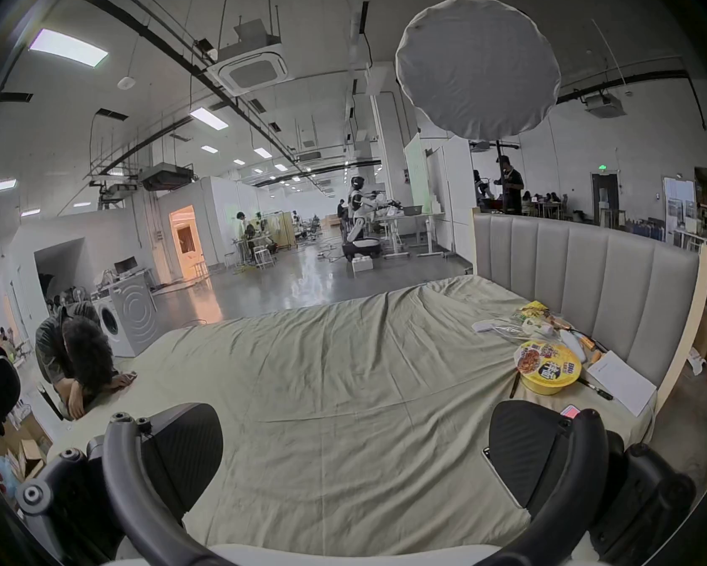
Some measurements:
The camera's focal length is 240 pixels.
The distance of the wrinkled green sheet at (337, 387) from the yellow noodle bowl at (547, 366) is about 56 cm.
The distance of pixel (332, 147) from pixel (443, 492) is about 833 cm.
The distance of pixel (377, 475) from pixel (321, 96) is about 805 cm.
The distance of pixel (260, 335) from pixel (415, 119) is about 655 cm.
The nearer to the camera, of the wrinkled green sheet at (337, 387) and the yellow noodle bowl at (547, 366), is the yellow noodle bowl.
